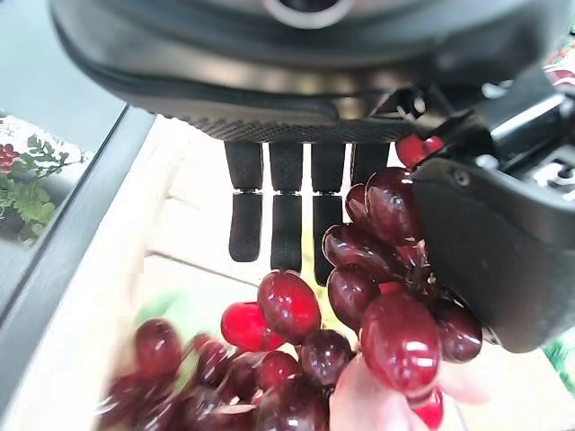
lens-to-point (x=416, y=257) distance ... 8.0 centimetres
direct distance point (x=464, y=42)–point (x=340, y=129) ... 3.6 centimetres
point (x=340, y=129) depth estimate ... 7.6 centimetres
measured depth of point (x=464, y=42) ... 4.3 centimetres
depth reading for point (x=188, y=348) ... 11.1 centimetres
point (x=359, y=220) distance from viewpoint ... 9.2 centimetres
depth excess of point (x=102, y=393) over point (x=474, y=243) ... 5.3 centimetres
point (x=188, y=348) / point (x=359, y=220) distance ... 8.6 centimetres
